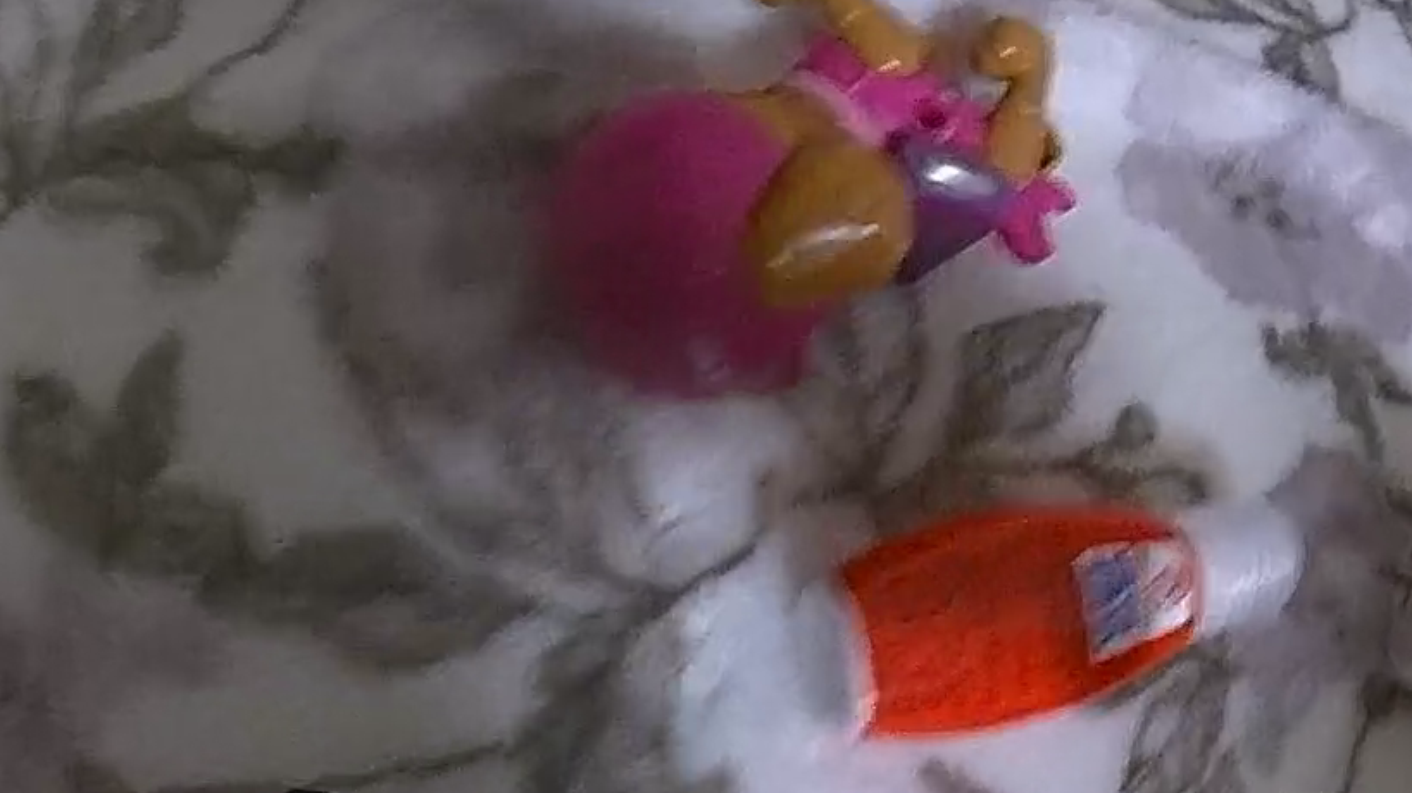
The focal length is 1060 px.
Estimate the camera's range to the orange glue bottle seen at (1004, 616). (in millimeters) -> 127 mm.
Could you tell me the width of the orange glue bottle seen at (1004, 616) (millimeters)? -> Close to 26 mm.
